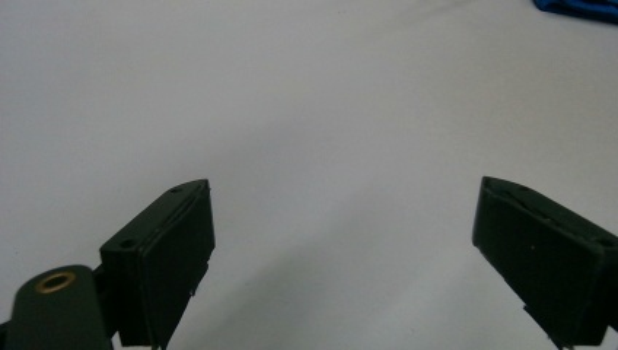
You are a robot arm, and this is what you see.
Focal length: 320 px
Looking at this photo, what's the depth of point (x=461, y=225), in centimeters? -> 15.9 centimeters.
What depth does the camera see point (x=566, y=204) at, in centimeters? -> 17.2 centimeters.
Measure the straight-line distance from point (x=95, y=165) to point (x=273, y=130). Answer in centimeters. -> 9.6 centimeters.
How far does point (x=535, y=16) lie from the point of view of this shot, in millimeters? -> 315 millimeters.
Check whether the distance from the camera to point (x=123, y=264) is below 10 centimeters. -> Yes.
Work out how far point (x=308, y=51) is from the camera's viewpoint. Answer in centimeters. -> 24.4 centimeters.
